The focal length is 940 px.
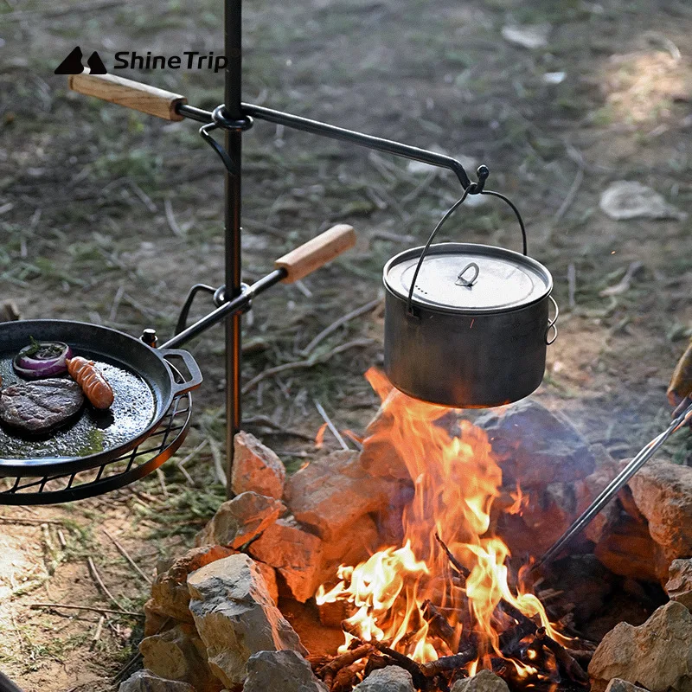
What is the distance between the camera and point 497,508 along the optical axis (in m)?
3.03

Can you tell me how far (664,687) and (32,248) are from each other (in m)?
4.08

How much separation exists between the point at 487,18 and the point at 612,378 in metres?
5.06

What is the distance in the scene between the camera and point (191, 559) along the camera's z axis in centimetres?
272

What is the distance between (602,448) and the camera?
3184mm

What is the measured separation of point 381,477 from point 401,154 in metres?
1.12

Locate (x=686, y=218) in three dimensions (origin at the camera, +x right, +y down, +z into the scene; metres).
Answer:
(2.03, -0.76, 5.60)

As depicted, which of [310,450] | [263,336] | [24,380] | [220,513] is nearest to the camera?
[24,380]

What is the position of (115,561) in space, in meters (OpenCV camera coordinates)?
(-0.80, 0.75, 3.24)

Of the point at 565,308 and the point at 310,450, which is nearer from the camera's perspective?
the point at 310,450

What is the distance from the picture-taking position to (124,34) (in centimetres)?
769

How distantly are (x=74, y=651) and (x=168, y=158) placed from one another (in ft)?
13.1

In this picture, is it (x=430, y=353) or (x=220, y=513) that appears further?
(x=220, y=513)

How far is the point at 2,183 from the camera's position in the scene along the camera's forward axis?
577 centimetres

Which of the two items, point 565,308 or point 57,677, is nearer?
point 57,677

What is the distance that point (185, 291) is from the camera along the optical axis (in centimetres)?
490

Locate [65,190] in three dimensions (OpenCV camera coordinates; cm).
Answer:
(-172, -95, 575)

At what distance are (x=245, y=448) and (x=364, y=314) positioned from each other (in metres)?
1.82

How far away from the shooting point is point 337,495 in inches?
119

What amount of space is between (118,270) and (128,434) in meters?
3.01

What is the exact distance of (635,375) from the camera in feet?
14.2

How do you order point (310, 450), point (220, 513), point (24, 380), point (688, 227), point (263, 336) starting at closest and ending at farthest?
point (24, 380) < point (220, 513) < point (310, 450) < point (263, 336) < point (688, 227)

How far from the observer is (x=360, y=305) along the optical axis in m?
4.86
